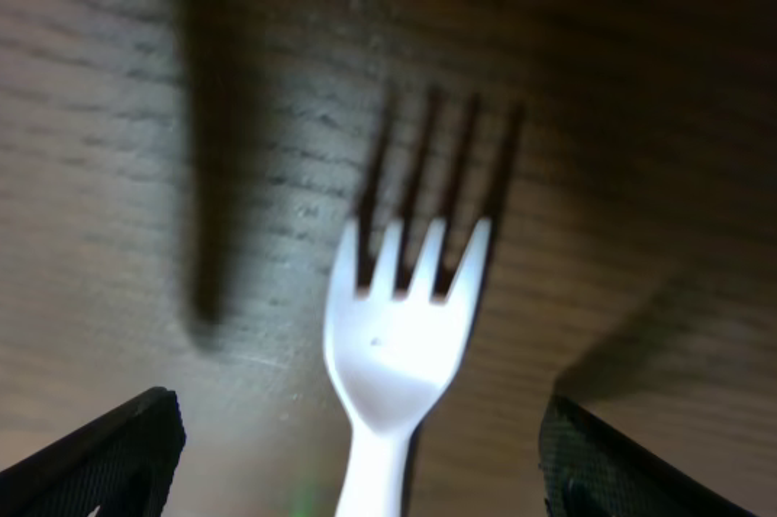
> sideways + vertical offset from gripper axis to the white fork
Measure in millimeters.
The horizontal and vertical correction to target the white fork is 8mm to the right and 21mm up.
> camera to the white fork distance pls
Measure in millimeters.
Measured from the camera, the white fork is 88mm away.
